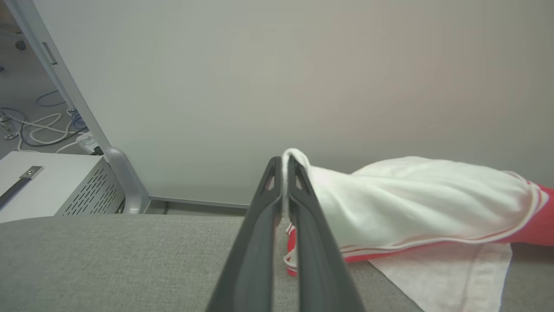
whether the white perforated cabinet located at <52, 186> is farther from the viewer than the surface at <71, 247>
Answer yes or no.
Yes.

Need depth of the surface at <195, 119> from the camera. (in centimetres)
The camera is 36.8 centimetres from the surface at <195, 119>.

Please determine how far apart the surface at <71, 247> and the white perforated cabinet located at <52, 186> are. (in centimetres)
It comes to 41.3 centimetres.

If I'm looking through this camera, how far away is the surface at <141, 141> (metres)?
Around 0.414 metres.

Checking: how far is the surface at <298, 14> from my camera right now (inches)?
Somewhere near 10.0 inches.

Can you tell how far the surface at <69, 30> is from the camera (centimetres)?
The surface at <69, 30> sits about 28.3 centimetres away.

